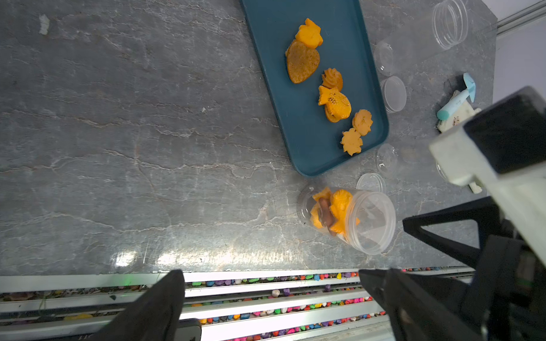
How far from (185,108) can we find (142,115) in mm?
46

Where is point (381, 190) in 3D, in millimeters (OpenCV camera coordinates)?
(209, 36, 377)

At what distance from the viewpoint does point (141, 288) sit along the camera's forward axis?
235mm

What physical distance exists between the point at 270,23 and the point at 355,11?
177 mm

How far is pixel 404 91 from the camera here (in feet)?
1.275

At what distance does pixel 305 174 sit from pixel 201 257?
0.593 ft

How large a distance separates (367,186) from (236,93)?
272 mm

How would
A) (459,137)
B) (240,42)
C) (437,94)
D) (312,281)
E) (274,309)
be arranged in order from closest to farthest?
(459,137) < (240,42) < (274,309) < (312,281) < (437,94)

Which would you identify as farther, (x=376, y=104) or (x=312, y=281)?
(x=376, y=104)

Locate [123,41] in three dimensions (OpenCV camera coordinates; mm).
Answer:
(-165, -134, 225)

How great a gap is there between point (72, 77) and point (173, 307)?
24.7 centimetres

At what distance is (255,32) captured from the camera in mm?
278

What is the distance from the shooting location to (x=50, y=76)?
203 millimetres

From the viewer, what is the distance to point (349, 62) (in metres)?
0.346

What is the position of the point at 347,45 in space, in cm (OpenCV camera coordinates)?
(13.0, -20.6, 34.4)

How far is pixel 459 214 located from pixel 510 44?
81.0cm

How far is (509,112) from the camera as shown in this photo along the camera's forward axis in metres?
0.080

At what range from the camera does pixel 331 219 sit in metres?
0.242

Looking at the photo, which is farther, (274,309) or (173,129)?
(274,309)

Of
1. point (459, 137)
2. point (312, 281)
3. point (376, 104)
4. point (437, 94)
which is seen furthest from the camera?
point (437, 94)

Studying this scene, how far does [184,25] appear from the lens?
24.8 cm

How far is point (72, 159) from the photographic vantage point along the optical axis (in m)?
0.210

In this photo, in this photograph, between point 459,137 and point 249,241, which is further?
point 249,241
